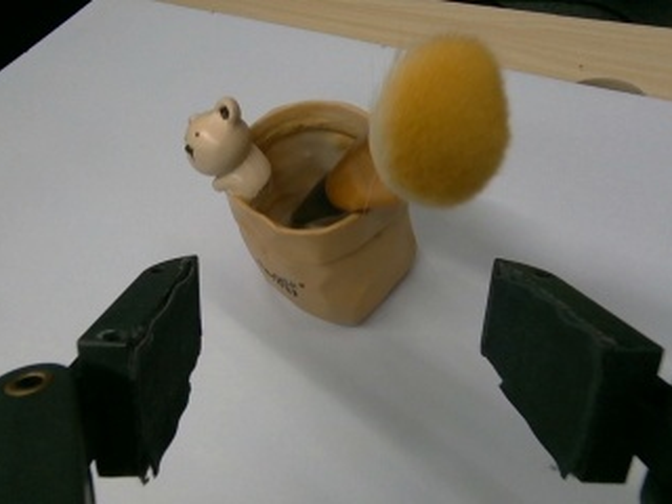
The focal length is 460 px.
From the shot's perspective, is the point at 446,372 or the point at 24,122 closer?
the point at 446,372

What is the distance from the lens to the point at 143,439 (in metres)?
0.07

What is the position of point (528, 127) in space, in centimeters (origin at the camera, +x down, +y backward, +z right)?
(-7.2, -27.1, 11.0)

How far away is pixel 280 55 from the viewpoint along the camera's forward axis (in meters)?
0.36

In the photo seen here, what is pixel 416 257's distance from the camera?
9.35 inches

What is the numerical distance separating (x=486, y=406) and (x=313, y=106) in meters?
0.15

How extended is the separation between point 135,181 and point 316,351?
0.19m

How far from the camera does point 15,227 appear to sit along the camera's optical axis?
0.32 meters

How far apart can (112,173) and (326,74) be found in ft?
0.58

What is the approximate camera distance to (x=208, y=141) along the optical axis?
0.543 ft

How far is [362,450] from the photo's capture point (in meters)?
0.19

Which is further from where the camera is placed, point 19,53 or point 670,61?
point 19,53

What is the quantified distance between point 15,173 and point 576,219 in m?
0.41

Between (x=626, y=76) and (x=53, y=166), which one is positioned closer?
(x=626, y=76)

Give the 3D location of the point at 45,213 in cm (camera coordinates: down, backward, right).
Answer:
(-2.9, -32.0, -21.5)

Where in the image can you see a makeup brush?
(427,127)

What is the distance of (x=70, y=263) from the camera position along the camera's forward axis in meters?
0.28

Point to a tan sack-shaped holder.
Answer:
(332, 261)

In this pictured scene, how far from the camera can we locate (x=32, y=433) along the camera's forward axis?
0.05 meters
